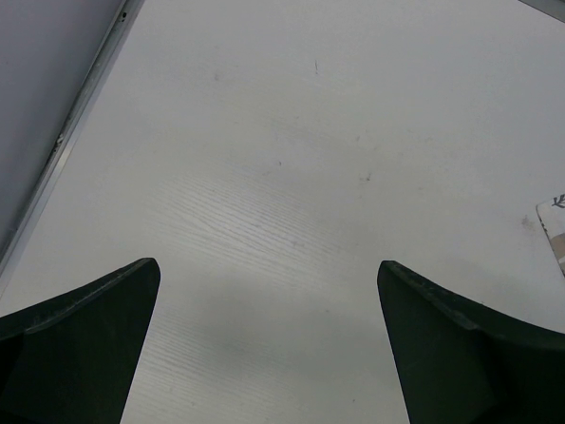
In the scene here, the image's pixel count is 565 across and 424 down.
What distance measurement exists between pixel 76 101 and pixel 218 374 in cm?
30.8

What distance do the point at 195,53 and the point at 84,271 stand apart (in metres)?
0.246

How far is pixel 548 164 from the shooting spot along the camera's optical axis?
42.9cm

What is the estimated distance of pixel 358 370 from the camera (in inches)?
14.48

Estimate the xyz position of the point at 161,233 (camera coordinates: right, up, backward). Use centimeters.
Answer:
(-11.8, -2.1, -36.3)

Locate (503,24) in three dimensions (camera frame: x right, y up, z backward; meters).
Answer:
(0.266, 0.226, -0.450)

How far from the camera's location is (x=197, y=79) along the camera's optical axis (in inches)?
15.33

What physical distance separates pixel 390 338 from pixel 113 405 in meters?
0.094

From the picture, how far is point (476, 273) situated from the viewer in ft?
1.307

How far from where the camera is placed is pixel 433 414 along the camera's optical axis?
0.313 ft

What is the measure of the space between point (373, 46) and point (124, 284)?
400 millimetres

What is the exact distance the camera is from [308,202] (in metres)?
0.386

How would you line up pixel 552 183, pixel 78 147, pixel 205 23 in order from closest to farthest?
pixel 78 147 < pixel 205 23 < pixel 552 183

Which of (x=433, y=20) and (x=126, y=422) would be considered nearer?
(x=126, y=422)

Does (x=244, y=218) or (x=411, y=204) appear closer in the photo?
(x=244, y=218)

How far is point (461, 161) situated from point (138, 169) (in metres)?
0.347

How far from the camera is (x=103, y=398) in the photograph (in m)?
0.103

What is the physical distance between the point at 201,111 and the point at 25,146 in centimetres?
16.9

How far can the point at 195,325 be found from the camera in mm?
354

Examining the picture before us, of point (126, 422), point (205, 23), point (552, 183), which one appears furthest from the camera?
point (552, 183)

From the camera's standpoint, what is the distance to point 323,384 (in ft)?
1.186

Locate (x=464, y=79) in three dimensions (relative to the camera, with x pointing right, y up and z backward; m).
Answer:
(0.211, 0.153, -0.431)

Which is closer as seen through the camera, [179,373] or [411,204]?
[179,373]
